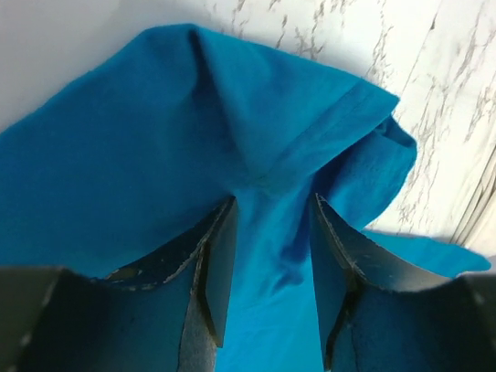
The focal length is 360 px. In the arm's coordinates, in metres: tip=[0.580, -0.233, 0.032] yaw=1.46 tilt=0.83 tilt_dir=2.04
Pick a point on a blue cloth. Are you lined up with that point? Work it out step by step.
Blue cloth: pixel (197, 116)
Going straight down, the gripper lands at: (265, 202)
Error right in the picture ≈ -0.025 m
Error up in the picture ≈ 0.044 m
Picture right, in the arm's axes = (cos(yaw), sin(yaw)) = (cos(1.46), sin(1.46)) = (0.111, 0.994)
Picture up, in the arm's axes = (-sin(yaw), cos(yaw)) = (-0.994, 0.111)
Move = error right * picture right + error up * picture up = -0.025 * (0.111, 0.994) + 0.044 * (-0.994, 0.111) = (-0.047, -0.020) m
Target = tip + move = (0.580, -0.233) + (-0.047, -0.020) = (0.533, -0.253) m
Length of the move = sqrt((-0.047)^2 + (-0.020)^2) = 0.051 m
Lined up (within 0.02 m)? 0.051 >= 0.02, so no
